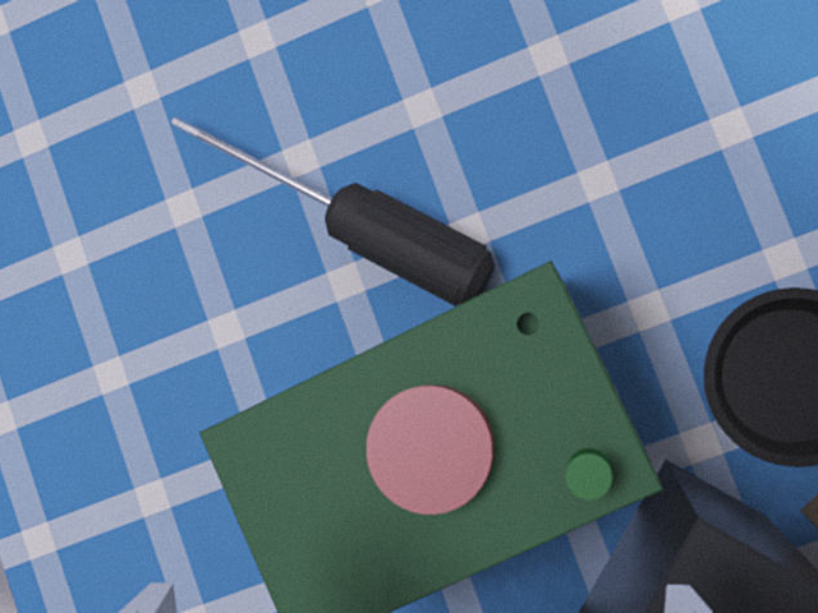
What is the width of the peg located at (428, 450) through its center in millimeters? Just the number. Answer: 30
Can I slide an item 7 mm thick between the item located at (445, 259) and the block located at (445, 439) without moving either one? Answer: nope
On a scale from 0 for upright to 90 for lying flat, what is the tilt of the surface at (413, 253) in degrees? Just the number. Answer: 82
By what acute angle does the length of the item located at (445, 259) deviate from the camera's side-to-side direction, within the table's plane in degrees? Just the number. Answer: 28
